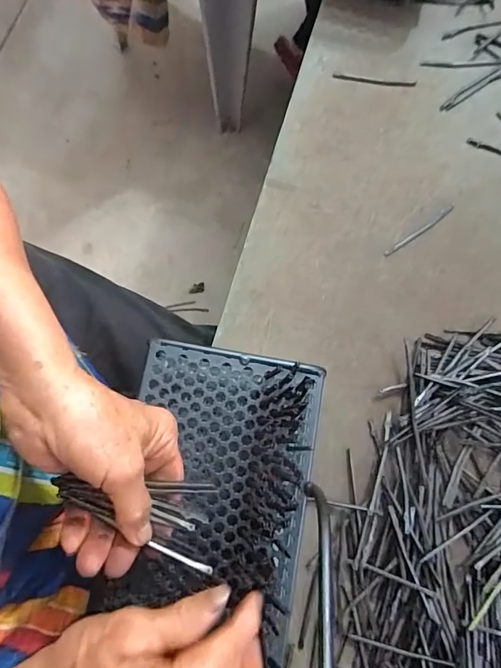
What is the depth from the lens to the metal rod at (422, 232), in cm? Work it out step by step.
Edges: (384, 257), (454, 207)
Actual size across the line of sight: about 9.3 cm
Size in the image = sqrt((454 - 384)^2 + (257 - 207)^2) = 86 px
Focal length: about 440 px
Depth = focal length * actual size / size in the image = 440 * 9.3 / 86 = 47.6 cm
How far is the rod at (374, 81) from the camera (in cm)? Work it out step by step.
Edges: (331, 77), (415, 85)
Actual size across the line of sight: about 9.9 cm
Size in the image = sqrt((415 - 331)^2 + (85 - 77)^2) = 84 px
Depth = focal length * actual size / size in the image = 440 * 9.9 / 84 = 51.9 cm
